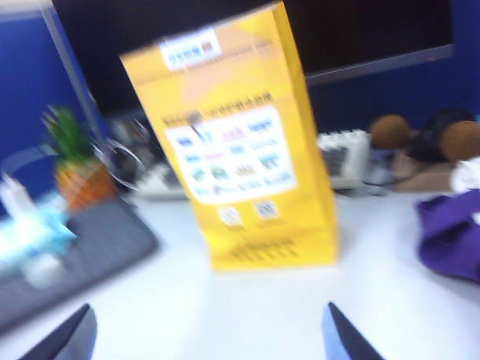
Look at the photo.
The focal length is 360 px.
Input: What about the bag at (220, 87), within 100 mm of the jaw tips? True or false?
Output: False.
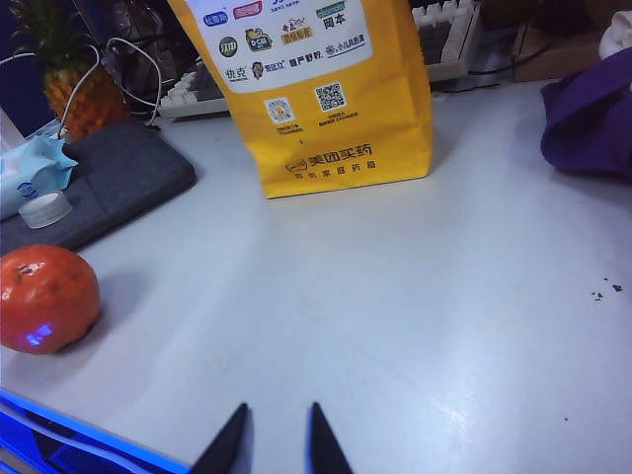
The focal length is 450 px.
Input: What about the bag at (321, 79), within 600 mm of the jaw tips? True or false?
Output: True.
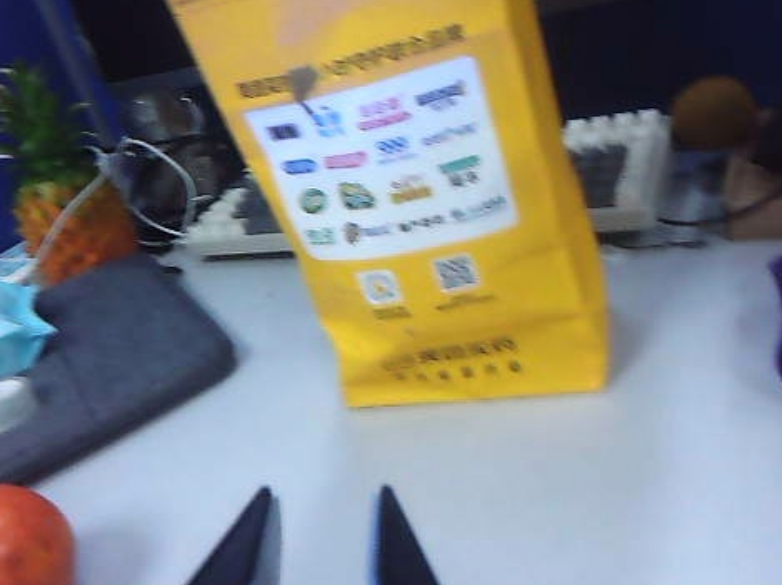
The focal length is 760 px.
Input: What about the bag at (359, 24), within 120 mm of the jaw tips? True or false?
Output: False.
